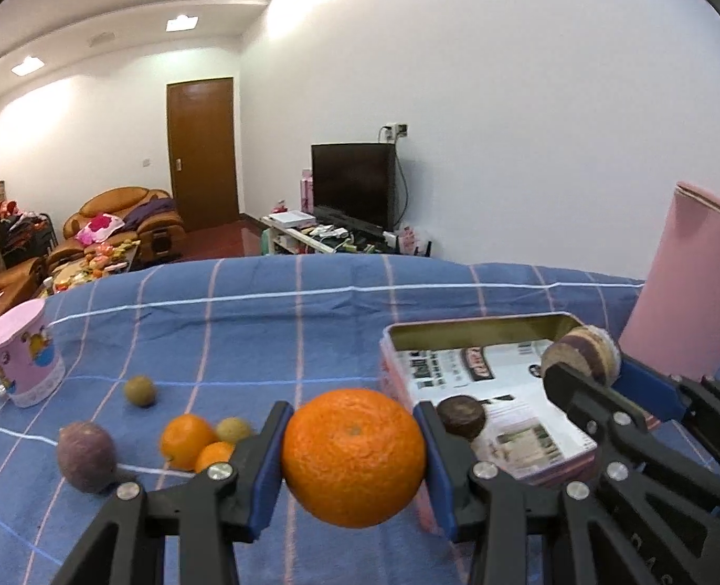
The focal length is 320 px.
The real-world distance between the large orange at column 353, row 458 and the worktop at column 268, row 338 is approximately 22.3 centimetres.
From the viewpoint of this photo, the large orange at column 353, row 458 is 7.7 centimetres away.
The tin at column 467, row 332 and pixel column 507, row 168 are 110.8 centimetres apart.
